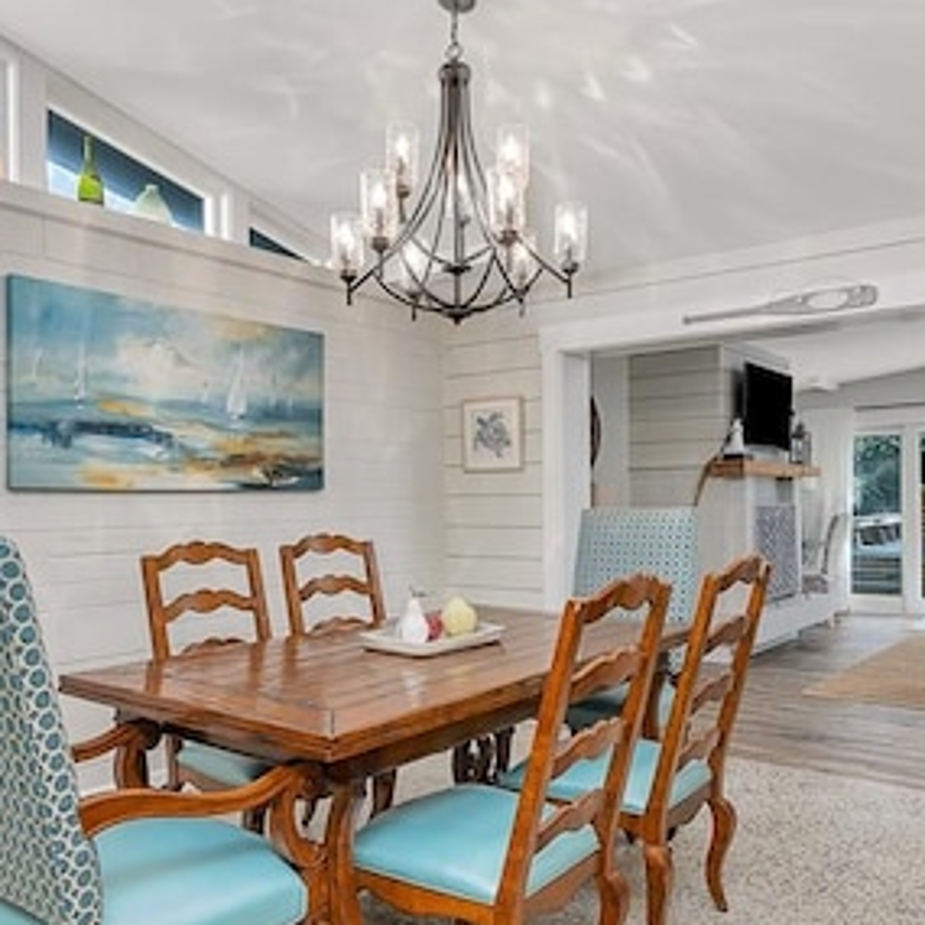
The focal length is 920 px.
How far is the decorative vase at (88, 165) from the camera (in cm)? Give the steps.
Endpoints: (90, 135), (90, 204)
True span ≈ 26.1 cm
Span in the image = 204 - 135 = 69 px
Depth = focal length × true span / span in the image = 920 × 26.1 / 69 = 348.0 cm
